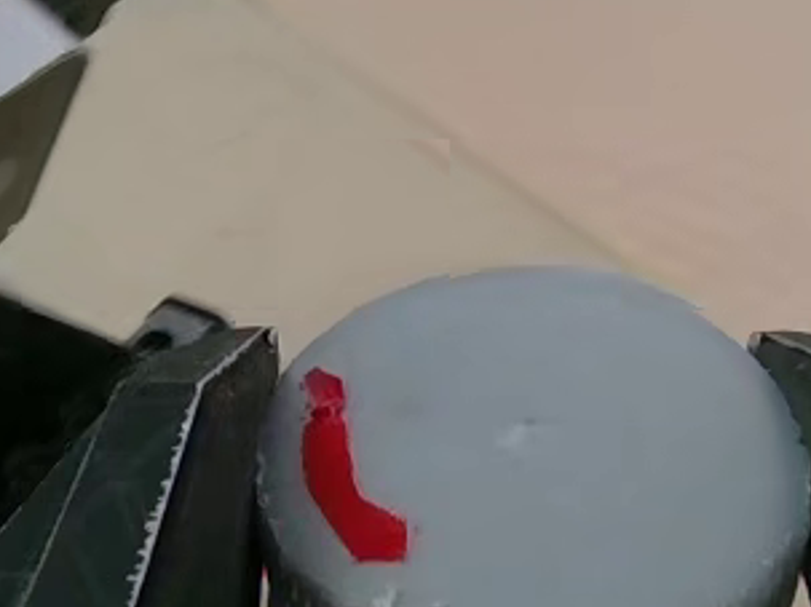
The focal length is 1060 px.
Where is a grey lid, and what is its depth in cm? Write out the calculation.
Position in the image: (531, 479)
Edges: (263, 531), (807, 485)
Size in pixels = sqrt((807 - 263)^2 + (531 - 485)^2) = 546 px
True size: about 4.3 cm
Depth = focal length * true size / size in pixels = 1060 * 4.3 / 546 = 8.3 cm
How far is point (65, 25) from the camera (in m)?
0.118
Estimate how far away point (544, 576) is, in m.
0.076
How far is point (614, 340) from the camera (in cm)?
9.6
